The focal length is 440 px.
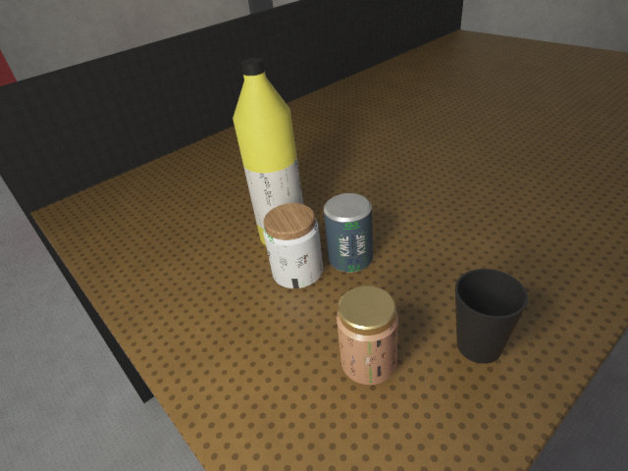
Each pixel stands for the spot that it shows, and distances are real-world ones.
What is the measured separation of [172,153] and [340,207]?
0.626m

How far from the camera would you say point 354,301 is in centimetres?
51.2

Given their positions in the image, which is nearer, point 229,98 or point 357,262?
point 357,262

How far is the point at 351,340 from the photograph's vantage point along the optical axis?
1.639 ft

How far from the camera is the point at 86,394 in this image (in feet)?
4.833

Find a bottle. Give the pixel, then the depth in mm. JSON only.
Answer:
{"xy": [266, 143], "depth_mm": 650}

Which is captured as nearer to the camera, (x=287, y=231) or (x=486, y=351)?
(x=486, y=351)

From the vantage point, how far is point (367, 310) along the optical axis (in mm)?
500

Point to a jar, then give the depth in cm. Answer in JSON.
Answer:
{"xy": [293, 245], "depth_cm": 63.4}

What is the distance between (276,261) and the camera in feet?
2.177

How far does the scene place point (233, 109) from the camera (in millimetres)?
1191

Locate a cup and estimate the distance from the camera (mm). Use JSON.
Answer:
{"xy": [491, 299], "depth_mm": 564}

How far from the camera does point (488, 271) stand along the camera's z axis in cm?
54.4

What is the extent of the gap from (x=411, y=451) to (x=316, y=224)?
1.079 feet

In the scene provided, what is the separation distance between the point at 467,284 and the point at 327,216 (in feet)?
0.732

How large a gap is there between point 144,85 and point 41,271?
1.424m

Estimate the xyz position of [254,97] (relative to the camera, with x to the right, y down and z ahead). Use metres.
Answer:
(-0.085, -0.197, 0.625)

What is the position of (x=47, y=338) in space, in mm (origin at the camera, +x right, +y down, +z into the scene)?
(-1029, 396, 1692)

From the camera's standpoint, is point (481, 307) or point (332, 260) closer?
point (481, 307)

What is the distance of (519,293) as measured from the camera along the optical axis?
52.1cm
